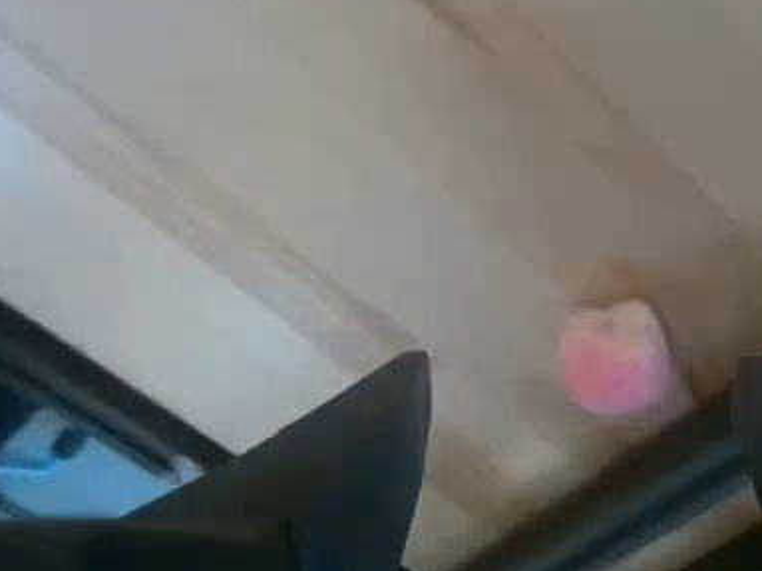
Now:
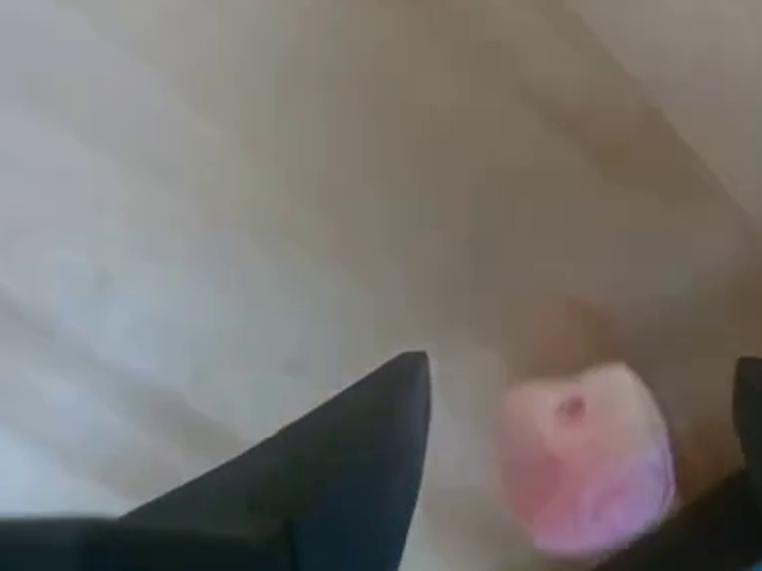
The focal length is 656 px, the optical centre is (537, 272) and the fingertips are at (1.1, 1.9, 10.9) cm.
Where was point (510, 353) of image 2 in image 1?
[568, 291]
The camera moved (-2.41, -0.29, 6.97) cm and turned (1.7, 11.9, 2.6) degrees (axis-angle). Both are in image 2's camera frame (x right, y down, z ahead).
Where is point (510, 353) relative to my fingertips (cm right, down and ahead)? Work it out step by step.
In image 1: (568, 291)
Lens distortion: small
Without the rotation = (568, 291) rotated by (-1.7, -11.9, -2.6) degrees = (432, 313)
Disparity in x = 432 - 510 = -78 px
Pixels from centre = 432 - 537 = -105 px
Depth = (focal length * move right - pixels from centre * move ahead) / disparity = (656 * (-2.41) - (-105) * 6.97) / (-78) = (-1580.96 - (-731.85)) / (-78) = -849.11 / (-78) = 10.9 cm
Right of the camera = (x - centre x) * depth / focal length = (510 - 537) * 10.9 / 656 = -0.4 cm
Down from the camera = (y - centre y) * depth / focal length = (353 - 272) * 10.9 / 656 = 1.3 cm
Offset = (right, down, depth) - fingertips = (-0.4, 1.3, 10.9) - (1.1, 1.9, 10.9) = (-1.5, -0.6, 0.0) cm
Would closing now pinch that exact spot? yes
